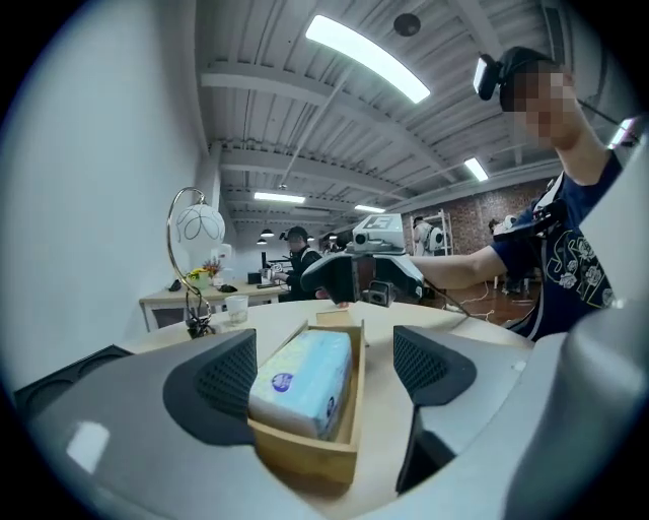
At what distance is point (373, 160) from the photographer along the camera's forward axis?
2.74 meters

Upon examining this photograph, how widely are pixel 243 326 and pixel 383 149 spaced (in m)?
3.22

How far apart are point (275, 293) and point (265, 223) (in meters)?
4.19

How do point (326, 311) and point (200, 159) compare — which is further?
point (200, 159)

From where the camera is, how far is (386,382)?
0.655 ft

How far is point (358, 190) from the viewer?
3.97 meters

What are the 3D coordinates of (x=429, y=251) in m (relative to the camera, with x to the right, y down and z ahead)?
(1.828, -0.120, 2.401)

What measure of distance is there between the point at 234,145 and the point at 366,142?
2177mm

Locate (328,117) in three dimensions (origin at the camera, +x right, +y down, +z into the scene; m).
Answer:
(0.031, -1.923, 1.652)

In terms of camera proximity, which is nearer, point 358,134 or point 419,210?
point 358,134

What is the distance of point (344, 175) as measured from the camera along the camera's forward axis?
9.740 feet

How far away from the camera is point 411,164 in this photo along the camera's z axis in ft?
9.01

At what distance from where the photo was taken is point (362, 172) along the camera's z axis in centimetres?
316.8

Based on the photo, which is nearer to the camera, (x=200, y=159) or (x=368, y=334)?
(x=368, y=334)

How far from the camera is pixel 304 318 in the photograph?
1.676 ft

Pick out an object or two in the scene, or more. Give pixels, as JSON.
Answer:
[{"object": "tissue pack", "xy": [304, 381]}, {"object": "container", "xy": [350, 437]}]

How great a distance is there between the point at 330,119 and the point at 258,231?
12.421 feet

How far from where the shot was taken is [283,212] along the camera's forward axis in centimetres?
463.5
